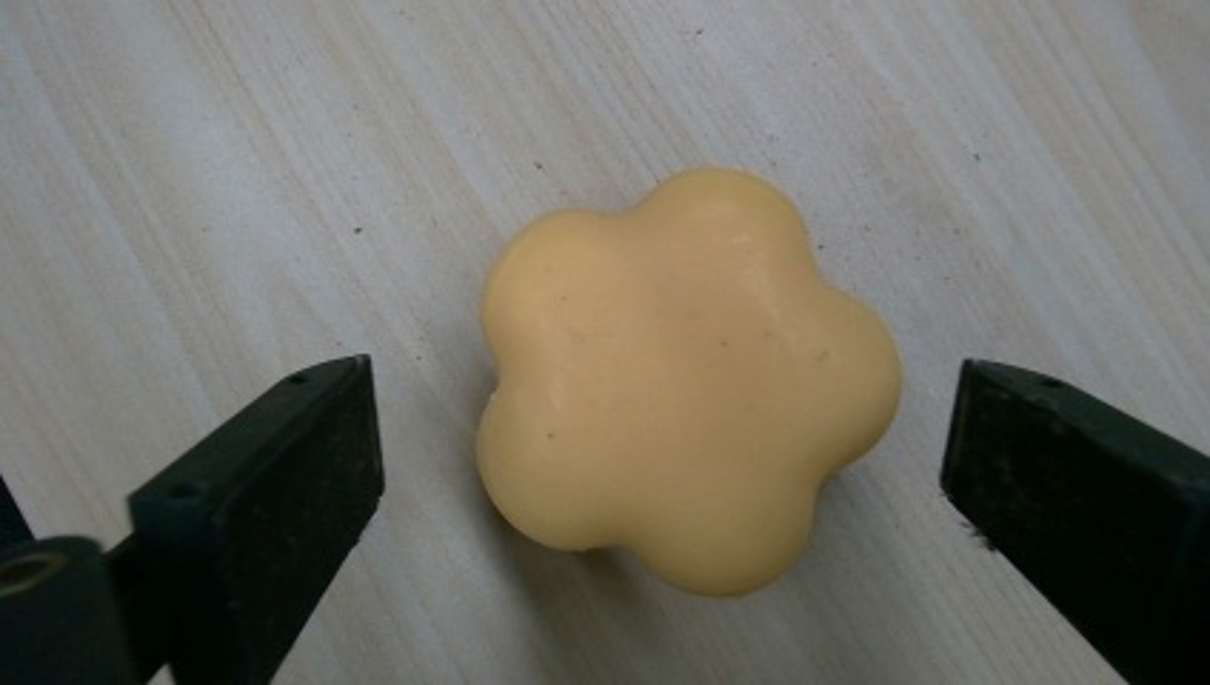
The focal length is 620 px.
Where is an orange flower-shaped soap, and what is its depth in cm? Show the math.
Pixel: (700, 389)
Edges: (553, 546), (790, 202)
Span in pixels = √((790 - 553)² + (546 - 202)²) = 418 px
Real span ≈ 6.1 cm
Depth = focal length × real span / span in pixels = 620 × 6.1 / 418 = 9.0 cm
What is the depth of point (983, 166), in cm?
12.3
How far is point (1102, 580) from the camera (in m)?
0.066
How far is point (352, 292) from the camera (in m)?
0.123
